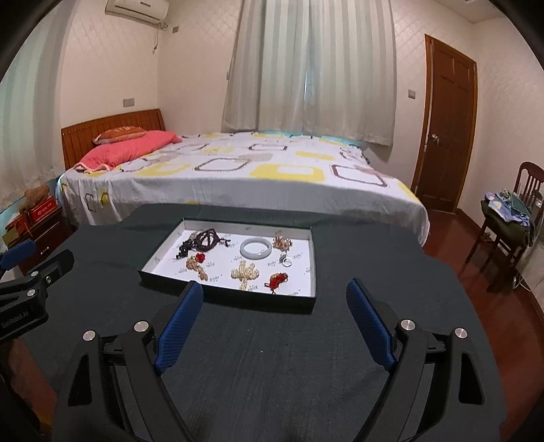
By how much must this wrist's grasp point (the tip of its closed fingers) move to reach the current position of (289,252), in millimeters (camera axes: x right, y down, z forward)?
(30, 15, 318)

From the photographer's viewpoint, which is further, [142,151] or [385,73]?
[385,73]

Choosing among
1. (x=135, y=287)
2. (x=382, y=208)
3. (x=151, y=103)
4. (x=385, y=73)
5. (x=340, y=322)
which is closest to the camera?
(x=340, y=322)

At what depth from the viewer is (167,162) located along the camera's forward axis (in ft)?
3.079

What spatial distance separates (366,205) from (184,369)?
0.630m

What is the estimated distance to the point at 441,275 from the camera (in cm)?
37.1

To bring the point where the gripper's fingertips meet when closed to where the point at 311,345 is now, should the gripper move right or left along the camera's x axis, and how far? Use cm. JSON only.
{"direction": "right", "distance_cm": 5.2}

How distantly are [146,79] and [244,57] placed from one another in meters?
1.113

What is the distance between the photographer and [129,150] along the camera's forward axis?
1092mm

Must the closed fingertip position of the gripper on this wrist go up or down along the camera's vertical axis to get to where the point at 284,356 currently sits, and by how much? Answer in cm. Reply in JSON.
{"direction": "down", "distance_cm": 14.0}

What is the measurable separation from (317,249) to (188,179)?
20.30 inches

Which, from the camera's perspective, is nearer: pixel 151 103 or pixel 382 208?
pixel 382 208

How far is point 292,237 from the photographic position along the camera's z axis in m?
0.487

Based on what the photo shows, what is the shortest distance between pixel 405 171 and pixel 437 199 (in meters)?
0.584

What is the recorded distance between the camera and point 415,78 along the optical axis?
1.306 meters

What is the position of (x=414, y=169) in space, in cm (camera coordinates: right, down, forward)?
(150.4, -63.1, 182.0)

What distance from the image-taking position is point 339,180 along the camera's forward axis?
2.204 feet

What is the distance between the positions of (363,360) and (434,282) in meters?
0.268

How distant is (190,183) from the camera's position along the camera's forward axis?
0.692 meters

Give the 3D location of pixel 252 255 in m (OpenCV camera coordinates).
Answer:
(-0.045, 0.055, 0.423)

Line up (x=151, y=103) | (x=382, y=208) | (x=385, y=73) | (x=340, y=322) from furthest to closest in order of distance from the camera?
1. (x=151, y=103)
2. (x=385, y=73)
3. (x=382, y=208)
4. (x=340, y=322)

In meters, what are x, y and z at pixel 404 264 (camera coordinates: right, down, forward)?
(0.302, 0.085, 0.413)

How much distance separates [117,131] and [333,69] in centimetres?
184.7

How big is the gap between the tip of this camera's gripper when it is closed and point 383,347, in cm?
7.8

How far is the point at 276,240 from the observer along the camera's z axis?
466 millimetres

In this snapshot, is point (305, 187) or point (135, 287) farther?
point (305, 187)

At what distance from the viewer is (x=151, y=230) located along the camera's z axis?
512 mm
